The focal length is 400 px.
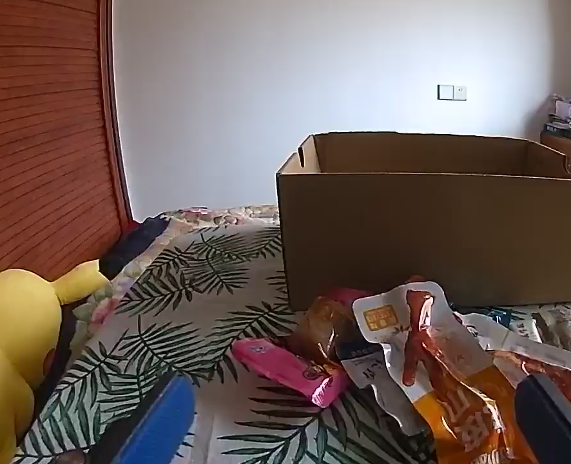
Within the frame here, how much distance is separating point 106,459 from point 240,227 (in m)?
0.496

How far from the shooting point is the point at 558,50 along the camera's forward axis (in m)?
1.767

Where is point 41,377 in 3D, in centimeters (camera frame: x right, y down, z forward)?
(-40.9, 22.0, 52.5)

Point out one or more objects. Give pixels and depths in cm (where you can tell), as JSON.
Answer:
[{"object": "pink packet", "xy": [289, 368], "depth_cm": 23.8}, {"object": "wooden wardrobe", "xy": [5, 62]}, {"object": "open cardboard box", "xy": [450, 216], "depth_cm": 28.7}, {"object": "orange chicken-feet packet", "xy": [463, 416], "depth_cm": 18.4}]

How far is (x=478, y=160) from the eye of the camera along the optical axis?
480 mm

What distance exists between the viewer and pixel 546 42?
1.766 m

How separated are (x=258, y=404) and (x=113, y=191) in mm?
1166

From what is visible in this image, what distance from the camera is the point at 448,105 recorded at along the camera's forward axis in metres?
1.993

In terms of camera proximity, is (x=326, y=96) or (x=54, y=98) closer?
(x=54, y=98)

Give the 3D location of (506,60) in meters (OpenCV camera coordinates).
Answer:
(1.200, -1.013, 1.851)

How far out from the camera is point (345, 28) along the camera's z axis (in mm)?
1905

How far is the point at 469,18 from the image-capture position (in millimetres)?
1798

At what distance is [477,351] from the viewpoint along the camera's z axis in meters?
0.213

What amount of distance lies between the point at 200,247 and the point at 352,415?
0.335 meters

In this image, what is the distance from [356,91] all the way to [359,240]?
74.95 inches

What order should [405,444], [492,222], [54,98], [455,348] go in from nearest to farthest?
[405,444] < [455,348] < [492,222] < [54,98]

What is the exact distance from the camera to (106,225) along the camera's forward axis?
1.177 m

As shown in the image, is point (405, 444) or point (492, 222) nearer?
point (405, 444)
